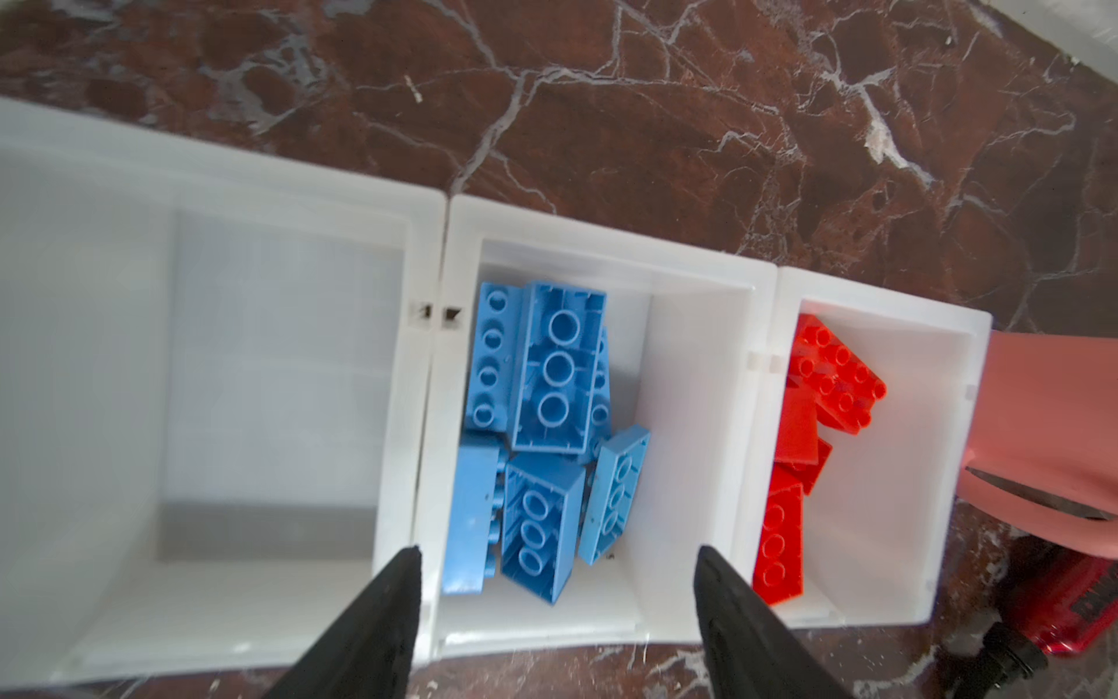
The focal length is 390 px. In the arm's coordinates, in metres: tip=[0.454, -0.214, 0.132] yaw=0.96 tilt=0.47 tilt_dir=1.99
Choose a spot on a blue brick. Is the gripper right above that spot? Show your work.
Blue brick: at (483, 457)
Spot straight below the gripper: (505, 456)
Error right in the picture: about -0.009 m
Error up in the picture: about 0.001 m
Picture right, in the arm's axes = (cos(yaw), sin(yaw)) = (cos(0.96), sin(0.96)) = (0.574, 0.819)
Picture up, in the arm's axes = (-sin(yaw), cos(yaw)) = (-0.819, 0.574)
Move = error right * picture right + error up * picture up = -0.009 * (0.574, 0.819) + 0.001 * (-0.819, 0.574) = (-0.006, -0.007) m
Goal = tip + move = (0.454, -0.214) + (-0.006, -0.007) = (0.448, -0.221) m
Distance to move = sqrt((-0.006)^2 + (-0.007)^2) = 0.009 m
Lined up (within 0.02 m)? 0.009 < 0.02, so yes
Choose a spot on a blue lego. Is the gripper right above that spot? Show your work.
Blue lego: at (623, 452)
Spot straight below the gripper: (505, 456)
Error right in the picture: about 0.052 m
Error up in the picture: about 0.000 m
Picture right, in the arm's axes = (cos(yaw), sin(yaw)) = (cos(0.96), sin(0.96)) = (0.574, 0.819)
Picture up, in the arm's axes = (-sin(yaw), cos(yaw)) = (-0.819, 0.574)
Move = error right * picture right + error up * picture up = 0.052 * (0.574, 0.819) + 0.000 * (-0.819, 0.574) = (0.030, 0.043) m
Goal = tip + move = (0.454, -0.214) + (0.030, 0.043) = (0.484, -0.171) m
Distance to move = sqrt(0.030^2 + 0.043^2) = 0.052 m
Lined up (within 0.02 m)? 0.052 >= 0.02, so no
